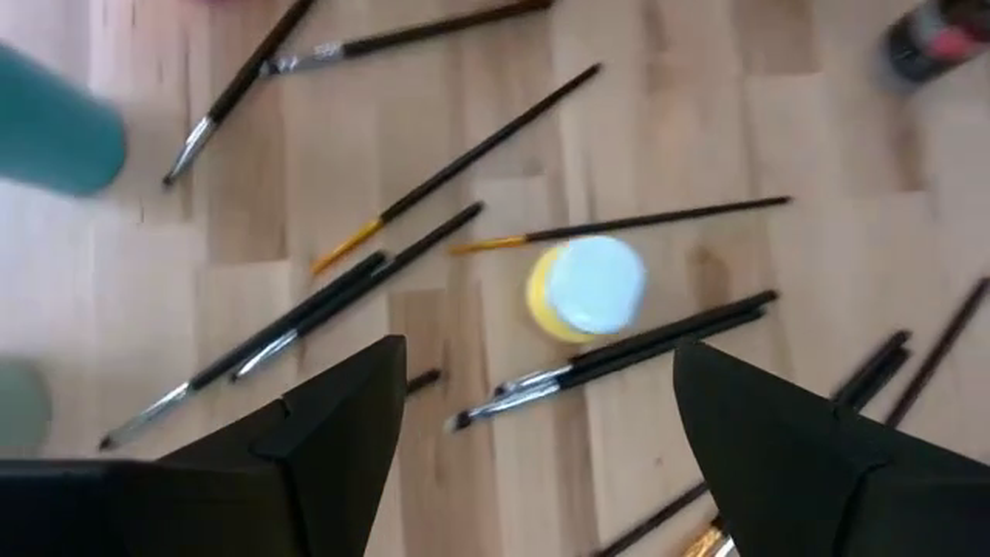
**How far does the hand have to reach forward to get level with the teal bottle @ (x=64, y=141)? A rough figure will do. Say it as you would aloud.**
One hundred fourteen millimetres.

**In a straight line, how far is the small paint bottle @ (x=585, y=285) from the fingertips? A rough figure will do. Say it as you would aloud.**
Thirty-five millimetres.

**How far does the teal bottle @ (x=64, y=141) sit to either side of the jaws? A rough figure will do. Say it as you would aloud.**
One hundred eighty-nine millimetres to the left.

**wrist view, how much up or down to line the jaws with the teal bottle @ (x=64, y=141)? A rough figure will do. Say it as you would aloud.**
Forty millimetres up.

